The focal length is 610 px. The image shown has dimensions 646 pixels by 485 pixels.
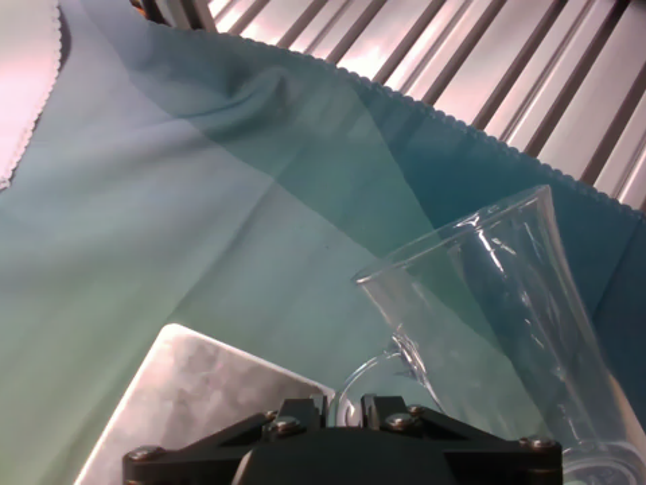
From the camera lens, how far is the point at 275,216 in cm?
40.0

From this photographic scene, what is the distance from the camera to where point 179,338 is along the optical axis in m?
0.355

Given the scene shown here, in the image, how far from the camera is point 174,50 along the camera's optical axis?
41.4 cm

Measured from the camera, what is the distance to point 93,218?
1.366ft

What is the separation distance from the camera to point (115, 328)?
378 mm

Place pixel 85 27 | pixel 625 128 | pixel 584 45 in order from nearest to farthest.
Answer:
1. pixel 625 128
2. pixel 584 45
3. pixel 85 27

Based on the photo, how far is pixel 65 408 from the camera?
1.180 ft

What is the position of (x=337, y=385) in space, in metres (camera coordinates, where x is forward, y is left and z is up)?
(0.346, -0.008, -0.081)

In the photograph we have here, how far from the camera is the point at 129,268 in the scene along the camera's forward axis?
39.6 cm

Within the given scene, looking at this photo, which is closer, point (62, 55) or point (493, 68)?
point (493, 68)

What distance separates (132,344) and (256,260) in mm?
88

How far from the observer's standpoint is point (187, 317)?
0.375 metres

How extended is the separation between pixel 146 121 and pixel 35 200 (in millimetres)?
92

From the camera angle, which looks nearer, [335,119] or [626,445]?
[626,445]

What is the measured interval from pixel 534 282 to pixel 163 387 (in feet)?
0.676

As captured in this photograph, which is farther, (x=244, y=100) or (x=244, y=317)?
(x=244, y=100)

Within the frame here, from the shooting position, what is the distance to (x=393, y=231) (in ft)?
1.264

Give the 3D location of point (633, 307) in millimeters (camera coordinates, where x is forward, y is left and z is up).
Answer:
(345, -179, -38)

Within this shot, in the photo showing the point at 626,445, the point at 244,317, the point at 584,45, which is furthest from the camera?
the point at 584,45

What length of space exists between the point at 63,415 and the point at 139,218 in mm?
129

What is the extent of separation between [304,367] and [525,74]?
0.259 meters

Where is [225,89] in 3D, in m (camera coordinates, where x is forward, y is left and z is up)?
(0.430, 0.068, 0.107)

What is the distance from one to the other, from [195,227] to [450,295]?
192mm
